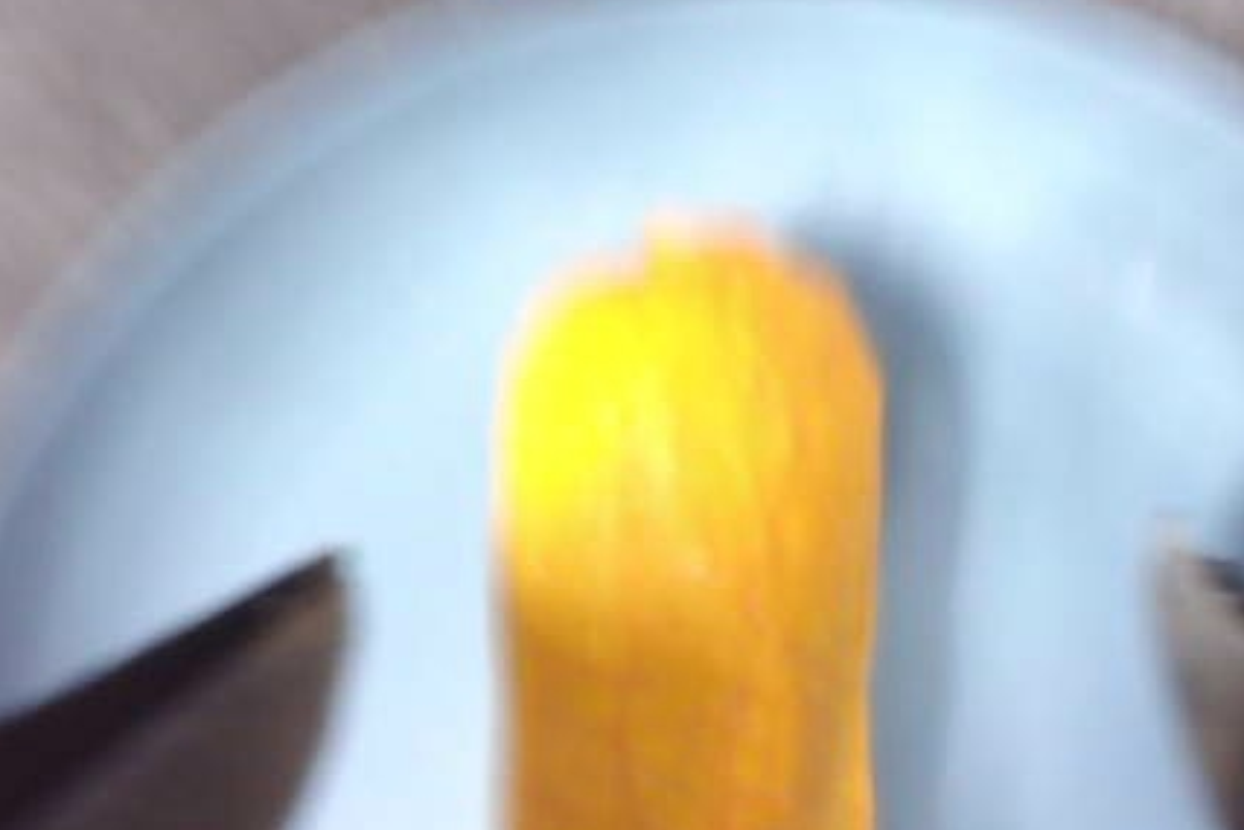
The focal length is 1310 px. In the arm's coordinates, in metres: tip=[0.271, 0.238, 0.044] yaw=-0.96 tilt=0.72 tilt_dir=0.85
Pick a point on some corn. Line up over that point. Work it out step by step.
Corn: pixel (686, 598)
Going straight down, the gripper lands at: (759, 582)
Error right in the image: about -0.004 m
Error up in the image: about -0.004 m
Image right, in the arm's axes = (cos(yaw), sin(yaw)) = (cos(-0.96), sin(-0.96)) = (0.574, -0.819)
Image up, in the arm's axes = (-sin(yaw), cos(yaw)) = (0.819, 0.574)
Move = error right * image right + error up * image up = -0.004 * (0.574, -0.819) + (-0.004) * (0.819, 0.574) = (-0.006, 0.001) m
Goal = tip + move = (0.271, 0.238) + (-0.006, 0.001) = (0.265, 0.239) m
Distance to move = sqrt((-0.006)^2 + 0.001^2) = 0.006 m
Lined up to begin with (within 0.02 m)? 0.006 < 0.02, so yes
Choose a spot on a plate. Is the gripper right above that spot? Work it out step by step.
Plate: pixel (1204, 304)
Going straight down, the gripper lands at: (759, 582)
Error right in the image: about 0.049 m
Error up in the image: about 0.034 m
Image right, in the arm's axes = (cos(yaw), sin(yaw)) = (cos(-0.96), sin(-0.96)) = (0.574, -0.819)
Image up, in the arm's axes = (-sin(yaw), cos(yaw)) = (0.819, 0.574)
Move = error right * image right + error up * image up = 0.049 * (0.574, -0.819) + 0.034 * (0.819, 0.574) = (0.056, -0.021) m
Goal = tip + move = (0.271, 0.238) + (0.056, -0.021) = (0.327, 0.217) m
Distance to move = sqrt(0.056^2 + (-0.021)^2) = 0.060 m
Lined up (within 0.02 m)? 0.060 >= 0.02, so no
